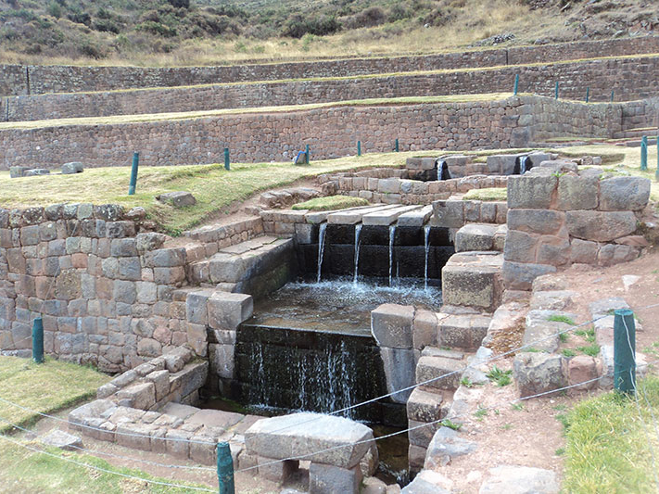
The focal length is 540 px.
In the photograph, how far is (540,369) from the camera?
12.2ft

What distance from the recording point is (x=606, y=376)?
355 centimetres

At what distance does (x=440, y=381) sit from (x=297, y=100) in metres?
20.5

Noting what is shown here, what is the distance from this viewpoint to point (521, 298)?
596cm

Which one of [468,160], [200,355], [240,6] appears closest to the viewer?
[200,355]

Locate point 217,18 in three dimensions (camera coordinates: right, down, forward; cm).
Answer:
(-933, -1903, 4493)

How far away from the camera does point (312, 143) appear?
64.9ft

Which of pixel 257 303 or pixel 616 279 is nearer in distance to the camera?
pixel 616 279

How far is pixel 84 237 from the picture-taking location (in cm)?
857

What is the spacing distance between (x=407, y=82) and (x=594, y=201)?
1799 cm

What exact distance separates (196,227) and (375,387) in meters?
4.23

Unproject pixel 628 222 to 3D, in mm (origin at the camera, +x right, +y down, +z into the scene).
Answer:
(3089, -249, 5654)

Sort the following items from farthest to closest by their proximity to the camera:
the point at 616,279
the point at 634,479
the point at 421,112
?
the point at 421,112 → the point at 616,279 → the point at 634,479

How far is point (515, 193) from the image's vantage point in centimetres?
601

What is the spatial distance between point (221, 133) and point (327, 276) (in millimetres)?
12672

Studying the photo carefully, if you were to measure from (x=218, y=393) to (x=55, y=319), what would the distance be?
130 inches

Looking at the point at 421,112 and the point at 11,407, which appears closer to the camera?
the point at 11,407

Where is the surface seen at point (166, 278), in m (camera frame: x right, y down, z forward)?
(-2.45, 0.47, 8.10)

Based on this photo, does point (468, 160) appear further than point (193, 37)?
No

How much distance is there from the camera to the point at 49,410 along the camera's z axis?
6.34m

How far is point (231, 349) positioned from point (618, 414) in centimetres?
540

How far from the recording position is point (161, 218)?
883cm

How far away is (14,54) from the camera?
32.8 metres
